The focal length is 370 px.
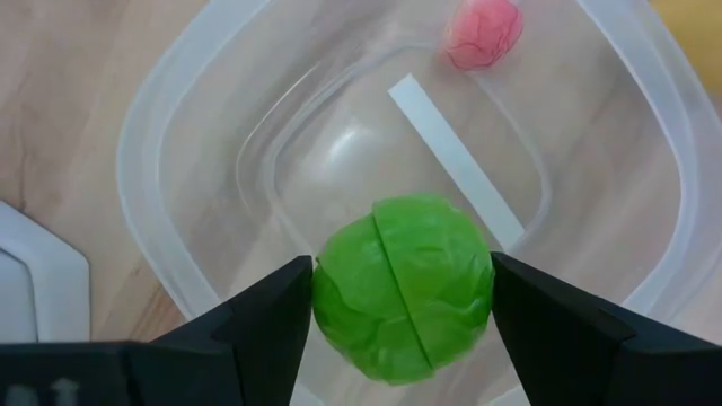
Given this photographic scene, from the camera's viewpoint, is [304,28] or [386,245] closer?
[386,245]

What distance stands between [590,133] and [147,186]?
0.652ft

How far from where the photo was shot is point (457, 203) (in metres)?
0.159

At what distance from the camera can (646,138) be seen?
0.512 ft

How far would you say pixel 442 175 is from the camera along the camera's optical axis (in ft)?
0.518

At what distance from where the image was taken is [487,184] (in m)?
0.156

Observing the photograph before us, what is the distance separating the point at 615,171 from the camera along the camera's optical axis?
15.8 centimetres

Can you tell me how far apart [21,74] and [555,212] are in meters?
0.248

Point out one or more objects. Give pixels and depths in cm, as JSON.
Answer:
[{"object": "small pink toy", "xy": [485, 32], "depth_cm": 13.2}, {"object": "round green cabbage-like toy", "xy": [402, 287], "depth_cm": 8.3}]

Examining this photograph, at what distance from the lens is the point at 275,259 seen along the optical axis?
0.166 metres

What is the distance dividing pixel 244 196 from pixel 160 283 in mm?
61

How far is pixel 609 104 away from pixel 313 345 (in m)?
0.170

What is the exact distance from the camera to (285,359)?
3.17 inches

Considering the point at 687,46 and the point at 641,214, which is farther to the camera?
the point at 641,214

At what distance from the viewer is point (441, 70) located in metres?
0.154

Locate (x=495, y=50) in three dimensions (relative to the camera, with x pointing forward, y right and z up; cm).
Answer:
(13.7, 5.0, 5.9)

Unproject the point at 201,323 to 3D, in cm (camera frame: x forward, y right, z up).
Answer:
(6.6, -2.9, -2.1)
